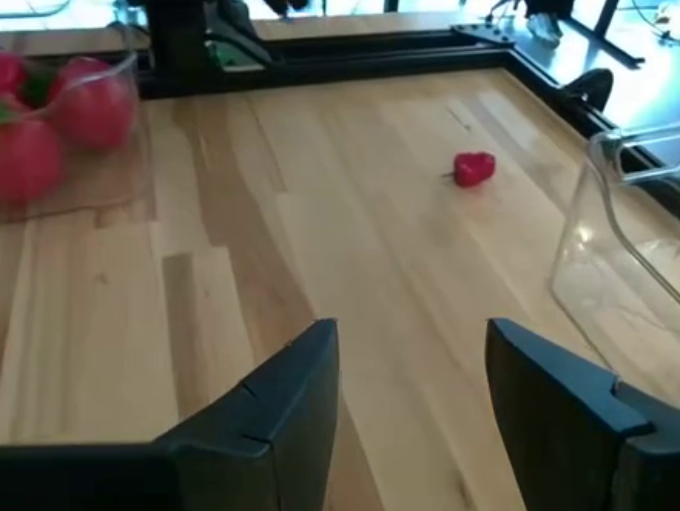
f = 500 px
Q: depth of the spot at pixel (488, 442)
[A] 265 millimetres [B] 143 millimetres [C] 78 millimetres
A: [A] 265 millimetres
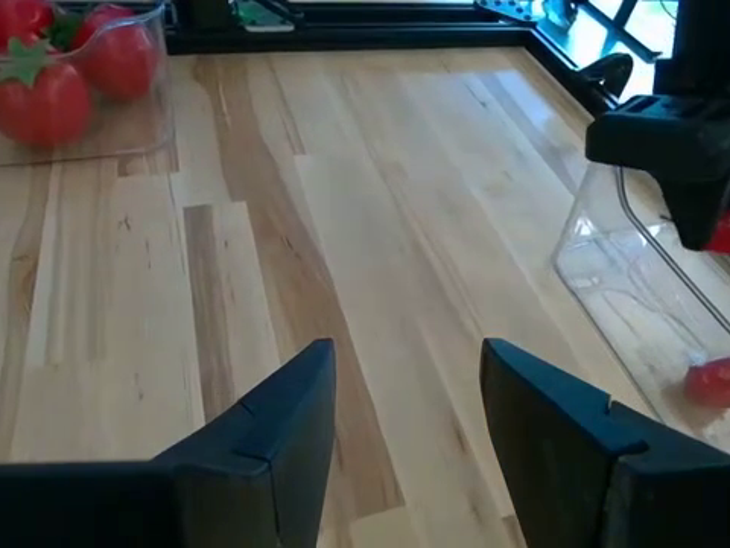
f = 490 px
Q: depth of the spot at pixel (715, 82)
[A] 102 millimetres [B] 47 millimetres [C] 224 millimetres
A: [C] 224 millimetres
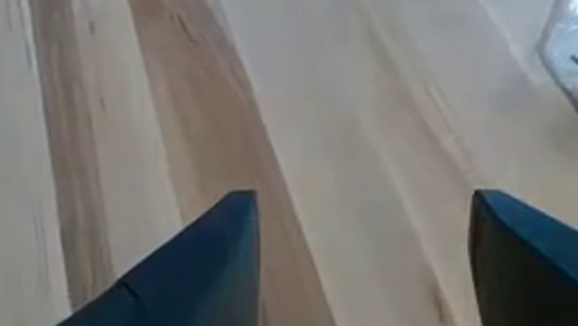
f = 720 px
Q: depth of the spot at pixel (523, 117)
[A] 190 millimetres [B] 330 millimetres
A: [B] 330 millimetres
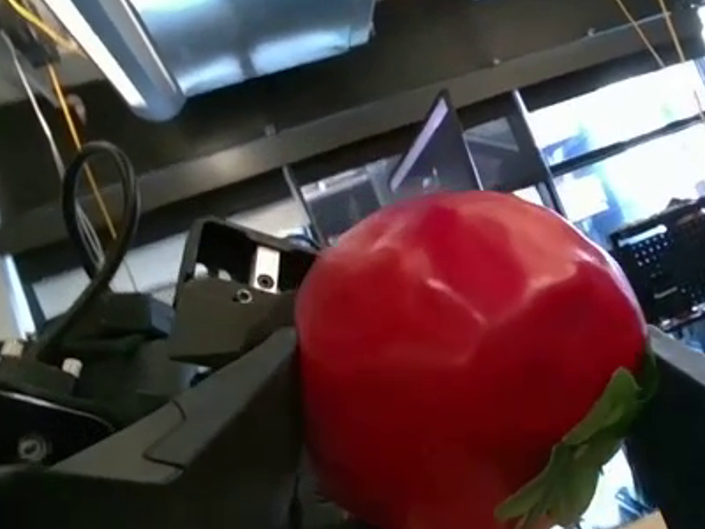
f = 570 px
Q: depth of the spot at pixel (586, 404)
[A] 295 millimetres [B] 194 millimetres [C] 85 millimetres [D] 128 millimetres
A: [C] 85 millimetres
